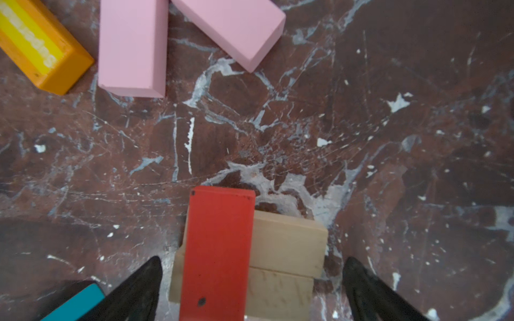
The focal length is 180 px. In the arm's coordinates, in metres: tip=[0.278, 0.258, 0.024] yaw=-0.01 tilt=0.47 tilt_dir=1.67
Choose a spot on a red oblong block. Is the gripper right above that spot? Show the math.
Red oblong block: at (220, 216)
Where the gripper would land: (248, 265)
Gap right in the picture: about -0.012 m
Gap up in the picture: about 0.027 m
Picture right, in the arm's axes = (cos(yaw), sin(yaw)) = (cos(-0.01), sin(-0.01)) = (1.000, -0.010)
Picture up, in the arm's axes = (-sin(yaw), cos(yaw)) = (0.010, 1.000)
Move = gap right * picture right + gap up * picture up = -0.012 * (1.000, -0.010) + 0.027 * (0.010, 1.000) = (-0.012, 0.027) m
Goal = tip + move = (0.278, 0.258) + (-0.012, 0.027) = (0.266, 0.285) m
Distance to move = sqrt((-0.012)^2 + 0.027^2) = 0.030 m
Lined up (within 0.02 m)? 0.030 >= 0.02, so no
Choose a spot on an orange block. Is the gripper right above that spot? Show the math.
Orange block: at (38, 42)
Where the gripper would land: (248, 265)
Gap right in the picture: about -0.111 m
Gap up in the picture: about 0.109 m
Picture right, in the arm's axes = (cos(yaw), sin(yaw)) = (cos(-0.01), sin(-0.01)) = (1.000, -0.010)
Picture up, in the arm's axes = (-sin(yaw), cos(yaw)) = (0.010, 1.000)
Move = gap right * picture right + gap up * picture up = -0.111 * (1.000, -0.010) + 0.109 * (0.010, 1.000) = (-0.110, 0.110) m
Goal = tip + move = (0.278, 0.258) + (-0.110, 0.110) = (0.168, 0.368) m
Distance to move = sqrt((-0.110)^2 + 0.110^2) = 0.156 m
Lined up (within 0.02 m)? 0.156 >= 0.02, so no
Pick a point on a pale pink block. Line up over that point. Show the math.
Pale pink block: at (132, 20)
Where the gripper would land: (248, 265)
Gap right in the picture: about -0.060 m
Gap up in the picture: about 0.118 m
Picture right, in the arm's axes = (cos(yaw), sin(yaw)) = (cos(-0.01), sin(-0.01)) = (1.000, -0.010)
Picture up, in the arm's axes = (-sin(yaw), cos(yaw)) = (0.010, 1.000)
Move = gap right * picture right + gap up * picture up = -0.060 * (1.000, -0.010) + 0.118 * (0.010, 1.000) = (-0.059, 0.119) m
Goal = tip + move = (0.278, 0.258) + (-0.059, 0.119) = (0.219, 0.377) m
Distance to move = sqrt((-0.059)^2 + 0.119^2) = 0.133 m
Already lined up (within 0.02 m)? 0.133 >= 0.02, so no
